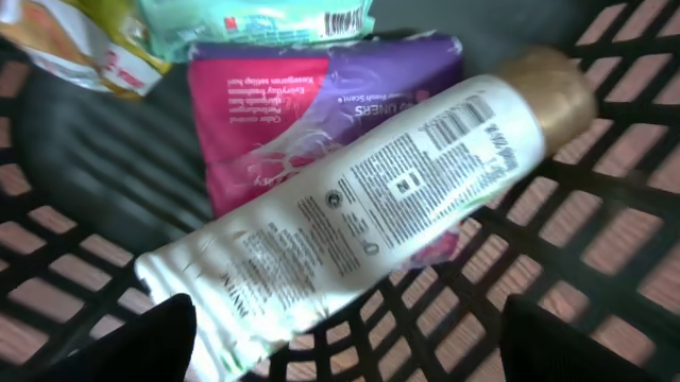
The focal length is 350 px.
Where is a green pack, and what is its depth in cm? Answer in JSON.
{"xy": [255, 16], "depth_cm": 16.2}
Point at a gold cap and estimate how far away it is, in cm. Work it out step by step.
Position in the image: (553, 90)
Edge pixels: (525, 53), (578, 135)
Apparent span = sqrt((578 - 525)**2 + (135 - 53)**2) = 98 px
True span ~ 4.1 cm
Distance = focal length * true span / apparent span = 350 * 4.1 / 98 = 14.6 cm
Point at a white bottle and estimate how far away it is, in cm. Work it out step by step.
Position in the image: (361, 202)
Edge pixels: (345, 147), (407, 260)
Apparent span = sqrt((407 - 345)**2 + (260 - 147)**2) = 129 px
True span ~ 5.5 cm
Distance = focal length * true span / apparent span = 350 * 5.5 / 129 = 14.9 cm
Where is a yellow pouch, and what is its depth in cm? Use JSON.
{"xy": [73, 42], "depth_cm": 14.2}
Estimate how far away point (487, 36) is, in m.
0.212
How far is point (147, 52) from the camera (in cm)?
16.5
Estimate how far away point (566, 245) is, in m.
0.140
